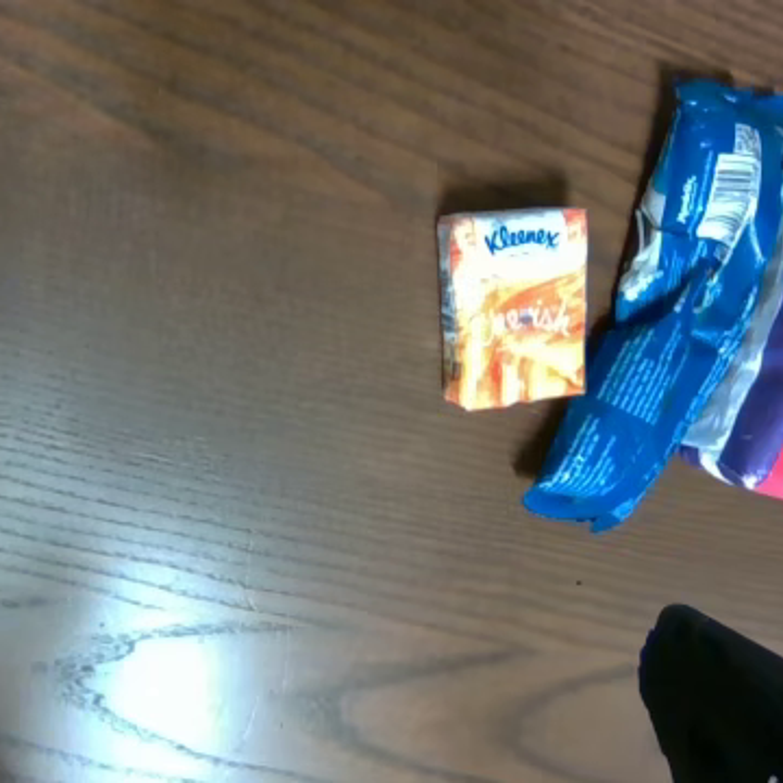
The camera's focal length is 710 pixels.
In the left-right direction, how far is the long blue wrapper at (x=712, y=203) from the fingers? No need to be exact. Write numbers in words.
right by sixteen centimetres

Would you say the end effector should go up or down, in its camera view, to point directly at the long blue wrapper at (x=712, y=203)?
up

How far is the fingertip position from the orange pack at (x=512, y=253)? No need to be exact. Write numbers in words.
twenty centimetres

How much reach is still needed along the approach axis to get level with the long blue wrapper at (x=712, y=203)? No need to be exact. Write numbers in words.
twenty centimetres

